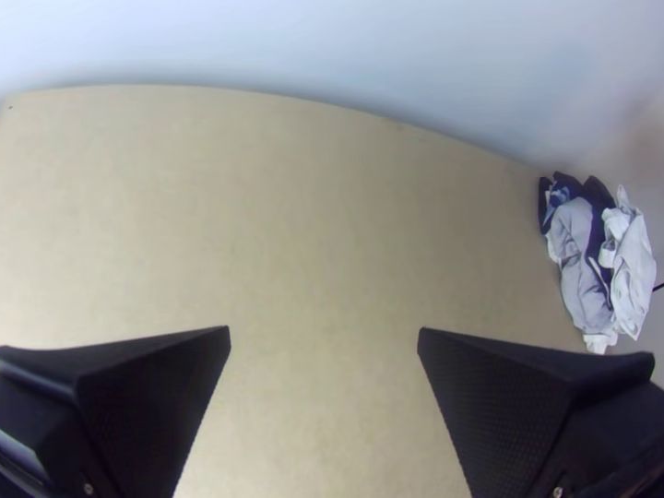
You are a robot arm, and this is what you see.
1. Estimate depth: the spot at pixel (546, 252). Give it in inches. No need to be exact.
21 inches
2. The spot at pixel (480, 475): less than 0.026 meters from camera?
No
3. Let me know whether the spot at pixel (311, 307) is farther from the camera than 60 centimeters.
No
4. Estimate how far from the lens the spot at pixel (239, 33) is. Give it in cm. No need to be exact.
38 centimeters
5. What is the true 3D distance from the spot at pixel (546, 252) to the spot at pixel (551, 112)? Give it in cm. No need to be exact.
38 centimeters
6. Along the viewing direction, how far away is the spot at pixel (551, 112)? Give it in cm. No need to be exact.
62 centimeters
